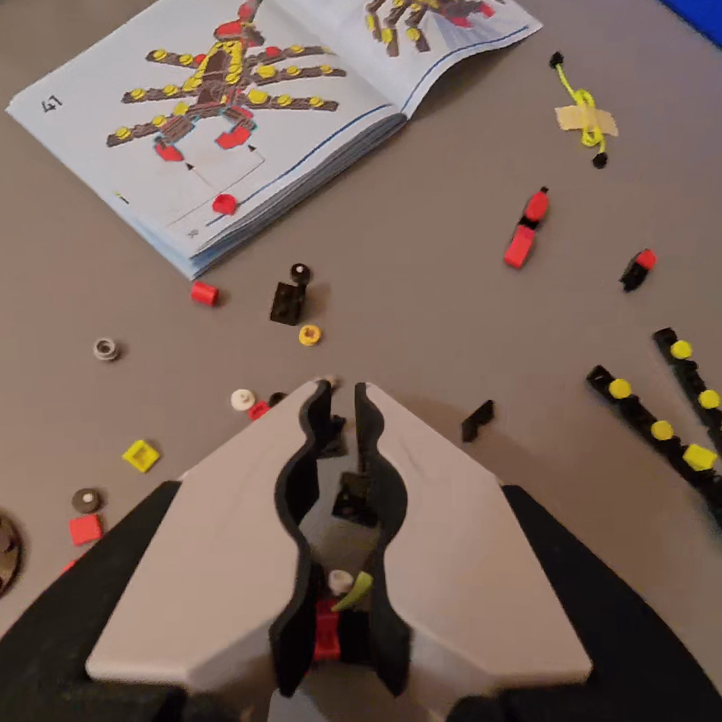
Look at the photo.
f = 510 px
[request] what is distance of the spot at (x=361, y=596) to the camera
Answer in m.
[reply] Close to 0.161 meters.
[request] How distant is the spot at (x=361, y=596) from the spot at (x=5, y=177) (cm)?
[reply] Approximately 20.2 centimeters.
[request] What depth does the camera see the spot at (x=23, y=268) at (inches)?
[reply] 7.4 inches.
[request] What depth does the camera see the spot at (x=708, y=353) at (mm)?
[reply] About 245 millimeters from the camera.
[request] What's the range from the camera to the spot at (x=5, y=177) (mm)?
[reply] Roughly 203 millimeters.
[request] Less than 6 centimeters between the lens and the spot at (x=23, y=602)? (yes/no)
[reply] no
